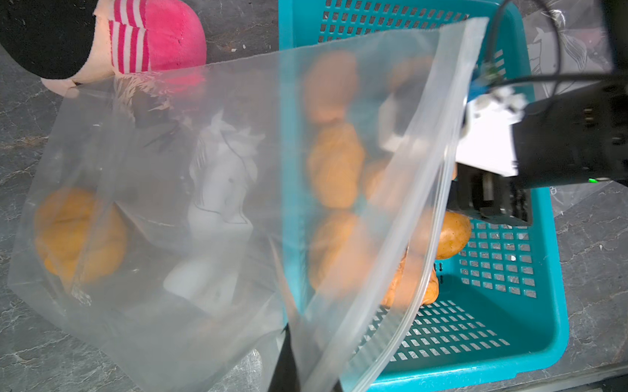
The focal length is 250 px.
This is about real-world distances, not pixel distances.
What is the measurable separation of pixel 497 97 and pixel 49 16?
0.380 metres

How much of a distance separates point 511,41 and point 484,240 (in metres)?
0.209

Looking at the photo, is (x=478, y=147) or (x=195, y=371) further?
(x=195, y=371)

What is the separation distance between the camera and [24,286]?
25.2cm

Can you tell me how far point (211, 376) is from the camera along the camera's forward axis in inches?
10.86

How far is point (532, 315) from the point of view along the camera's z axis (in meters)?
0.259

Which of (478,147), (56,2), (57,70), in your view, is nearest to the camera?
(478,147)

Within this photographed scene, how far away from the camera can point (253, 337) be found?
0.283 meters

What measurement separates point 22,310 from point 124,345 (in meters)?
0.104

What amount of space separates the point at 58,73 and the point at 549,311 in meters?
0.533

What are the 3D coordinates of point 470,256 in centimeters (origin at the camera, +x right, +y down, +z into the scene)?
(19.7, 7.1, 32.3)

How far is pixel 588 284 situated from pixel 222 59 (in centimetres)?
59.5

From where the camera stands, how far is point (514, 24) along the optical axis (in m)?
0.275

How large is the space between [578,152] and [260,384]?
0.336 metres

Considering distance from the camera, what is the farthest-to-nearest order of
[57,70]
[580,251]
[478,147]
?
[580,251] → [57,70] → [478,147]

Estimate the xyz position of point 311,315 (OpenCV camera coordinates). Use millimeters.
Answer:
(-1, 42, 96)

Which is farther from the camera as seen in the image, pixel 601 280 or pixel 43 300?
pixel 601 280

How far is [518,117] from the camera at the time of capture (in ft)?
0.555

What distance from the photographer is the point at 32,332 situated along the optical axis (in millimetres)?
247

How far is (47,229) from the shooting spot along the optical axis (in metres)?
0.256

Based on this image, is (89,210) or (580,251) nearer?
(89,210)

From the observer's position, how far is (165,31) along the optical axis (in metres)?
0.249

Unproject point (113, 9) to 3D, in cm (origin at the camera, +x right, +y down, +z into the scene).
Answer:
(-19.7, -17.1, 23.7)
